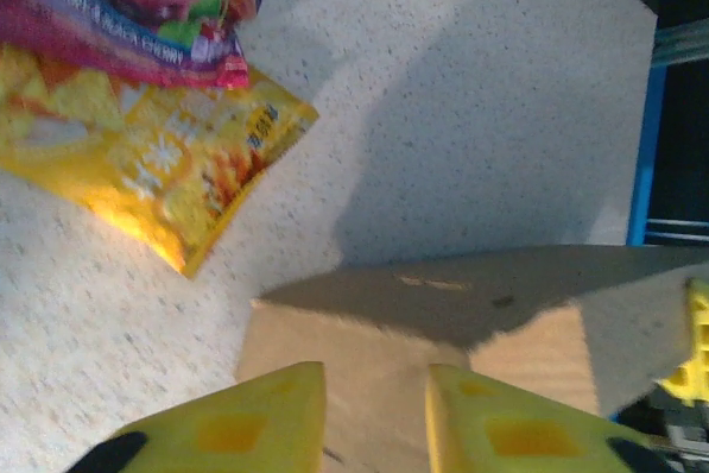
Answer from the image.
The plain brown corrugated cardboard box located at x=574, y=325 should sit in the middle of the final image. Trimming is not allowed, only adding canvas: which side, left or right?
right
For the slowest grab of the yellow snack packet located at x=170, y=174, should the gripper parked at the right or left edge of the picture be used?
right
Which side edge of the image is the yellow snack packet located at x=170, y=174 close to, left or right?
left
